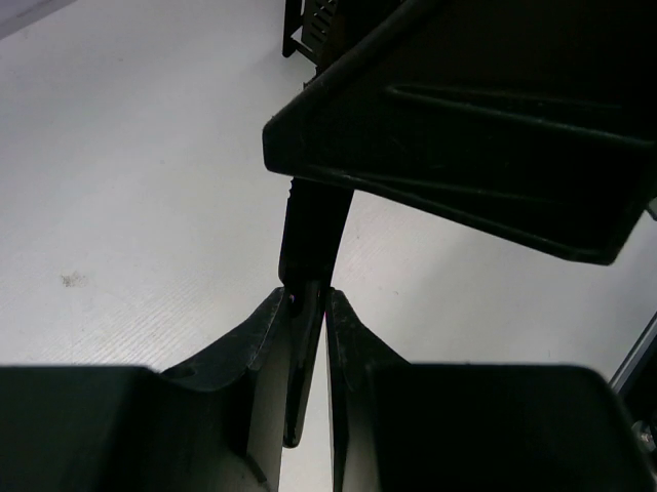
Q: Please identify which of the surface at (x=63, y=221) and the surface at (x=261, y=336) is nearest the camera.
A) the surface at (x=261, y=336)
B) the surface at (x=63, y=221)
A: A
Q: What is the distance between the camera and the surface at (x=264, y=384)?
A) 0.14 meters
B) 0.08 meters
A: B
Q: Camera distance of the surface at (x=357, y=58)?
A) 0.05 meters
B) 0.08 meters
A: B
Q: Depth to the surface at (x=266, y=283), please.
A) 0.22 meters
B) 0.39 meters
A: B
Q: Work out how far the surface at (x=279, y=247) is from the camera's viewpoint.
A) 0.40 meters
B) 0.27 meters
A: A
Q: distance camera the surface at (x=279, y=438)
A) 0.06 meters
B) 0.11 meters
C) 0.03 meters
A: B
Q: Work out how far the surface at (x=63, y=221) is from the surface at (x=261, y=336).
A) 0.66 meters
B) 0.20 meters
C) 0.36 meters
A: C
